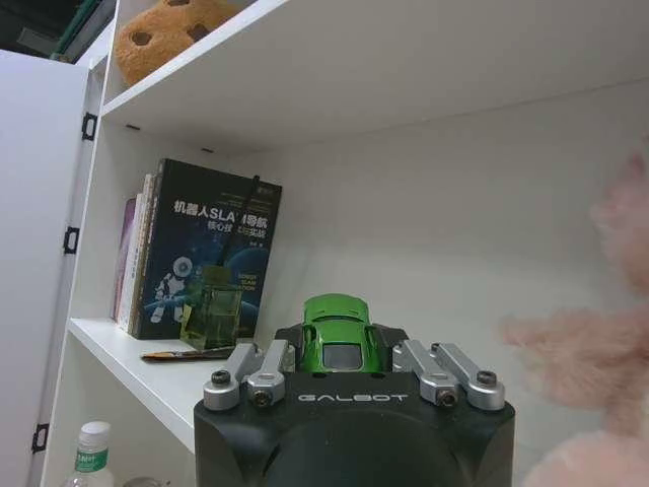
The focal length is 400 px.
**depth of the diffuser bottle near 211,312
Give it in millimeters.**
Approx. 529 millimetres

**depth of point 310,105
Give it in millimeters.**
Approx. 469 millimetres

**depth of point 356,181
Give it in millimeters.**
Approx. 542 millimetres

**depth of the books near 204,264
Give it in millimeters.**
Approx. 605 millimetres

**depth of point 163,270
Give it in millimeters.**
Approx. 570 millimetres

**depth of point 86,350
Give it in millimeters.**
Approx. 654 millimetres

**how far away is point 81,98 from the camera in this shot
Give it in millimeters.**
Approx. 1818 millimetres

